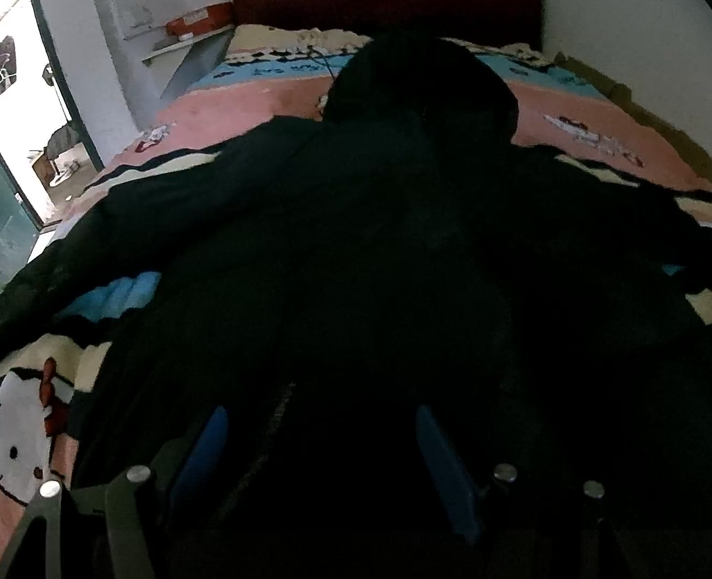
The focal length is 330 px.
Q: From the camera's viewpoint, is pixel x=233, y=335 closer in than pixel x=298, y=207? True or false?
A: True.
Q: Estimate depth: pixel x=246, y=334.
A: 18.2cm.
Q: Measured from the camera, is pixel x=315, y=200 farther than pixel x=423, y=295? True or false?
A: True.
Q: Judging from the image, how far is pixel x=428, y=341 from pixel x=423, y=295?
A: 3.4cm.
Q: How much is the distance from pixel x=418, y=289 to pixel x=298, y=207?
A: 13.8cm.
